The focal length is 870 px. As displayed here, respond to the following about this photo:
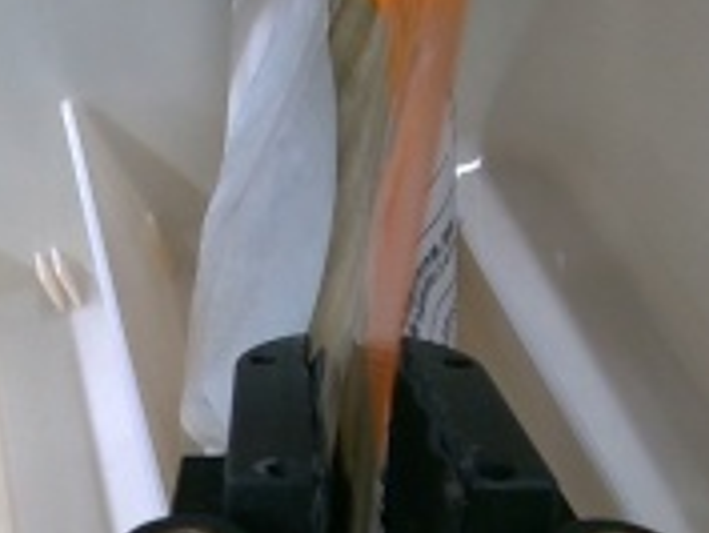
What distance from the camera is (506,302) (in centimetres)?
21.4

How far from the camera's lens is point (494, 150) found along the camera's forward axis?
0.237 m

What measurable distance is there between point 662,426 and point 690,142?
0.195ft

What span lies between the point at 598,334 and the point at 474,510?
0.140 m

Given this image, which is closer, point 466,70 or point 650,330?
point 650,330

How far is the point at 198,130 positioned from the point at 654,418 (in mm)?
118

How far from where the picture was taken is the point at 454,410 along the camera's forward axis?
0.087 meters

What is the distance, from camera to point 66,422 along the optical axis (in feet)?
0.643

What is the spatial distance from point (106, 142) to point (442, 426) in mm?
128

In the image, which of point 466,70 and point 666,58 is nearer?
point 666,58

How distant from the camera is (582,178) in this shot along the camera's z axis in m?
0.222

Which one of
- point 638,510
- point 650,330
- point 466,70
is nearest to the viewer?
point 638,510

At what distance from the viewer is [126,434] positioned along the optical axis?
0.632 feet

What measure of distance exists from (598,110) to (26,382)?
0.489ft

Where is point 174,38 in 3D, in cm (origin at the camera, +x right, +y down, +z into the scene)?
(-3.7, -4.6, 17.8)

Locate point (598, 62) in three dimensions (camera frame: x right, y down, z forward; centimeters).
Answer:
(5.3, -4.5, 20.4)

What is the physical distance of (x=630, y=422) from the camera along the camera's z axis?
0.633 ft

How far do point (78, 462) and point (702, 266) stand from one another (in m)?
0.142

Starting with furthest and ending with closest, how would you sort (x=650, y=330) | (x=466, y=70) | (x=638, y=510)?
(x=466, y=70)
(x=650, y=330)
(x=638, y=510)

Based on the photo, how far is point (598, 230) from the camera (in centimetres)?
21.9

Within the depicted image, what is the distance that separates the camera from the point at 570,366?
20.2cm

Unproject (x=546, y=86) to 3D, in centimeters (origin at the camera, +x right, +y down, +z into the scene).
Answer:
(4.5, -4.3, 22.0)

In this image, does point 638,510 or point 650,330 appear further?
point 650,330
